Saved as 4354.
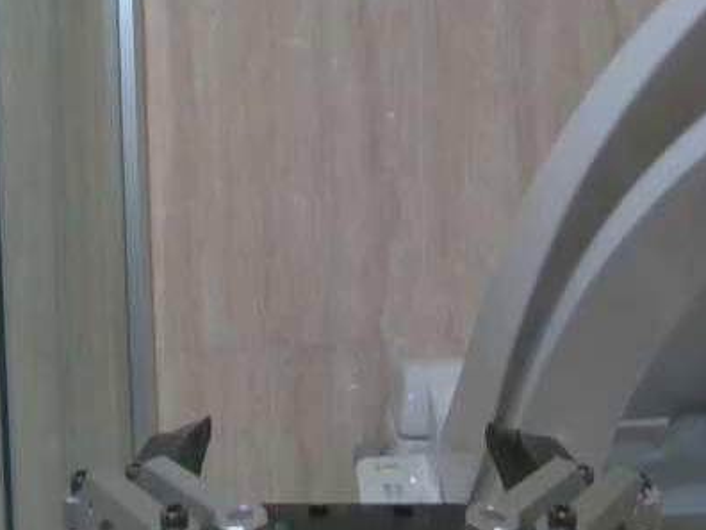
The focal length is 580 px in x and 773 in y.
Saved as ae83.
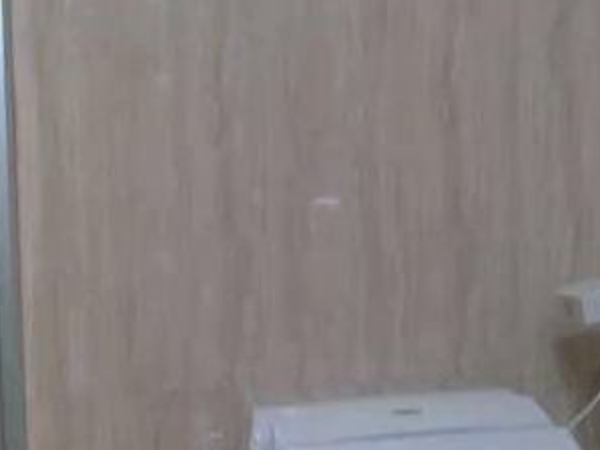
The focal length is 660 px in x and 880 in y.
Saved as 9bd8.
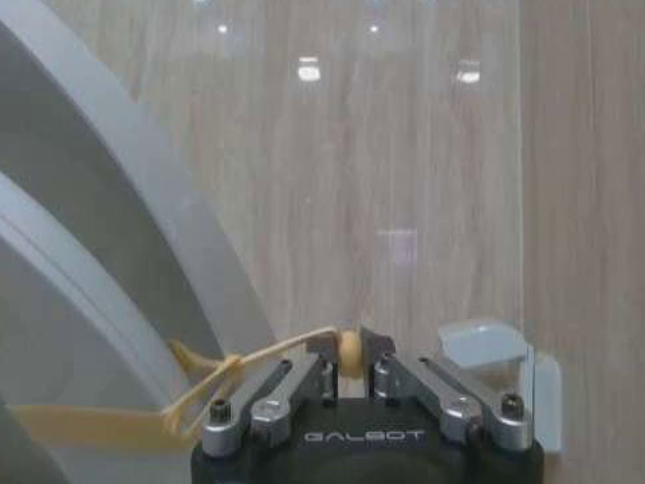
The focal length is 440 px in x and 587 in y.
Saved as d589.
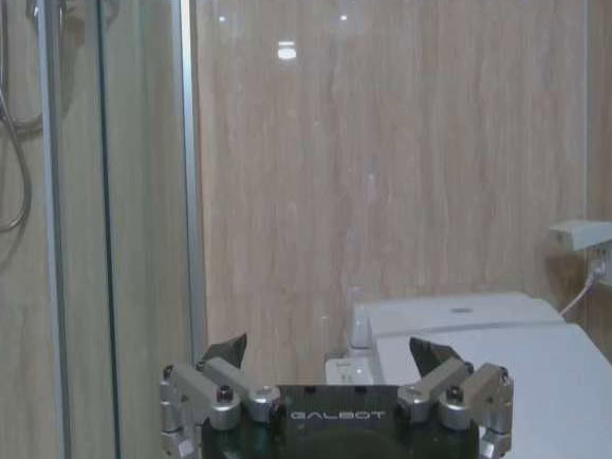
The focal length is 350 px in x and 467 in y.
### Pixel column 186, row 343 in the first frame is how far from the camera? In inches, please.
34.9 in

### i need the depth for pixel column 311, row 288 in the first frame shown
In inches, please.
35.8 in

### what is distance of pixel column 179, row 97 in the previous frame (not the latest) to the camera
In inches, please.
31.2 in

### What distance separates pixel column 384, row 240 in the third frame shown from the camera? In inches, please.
28.6 in

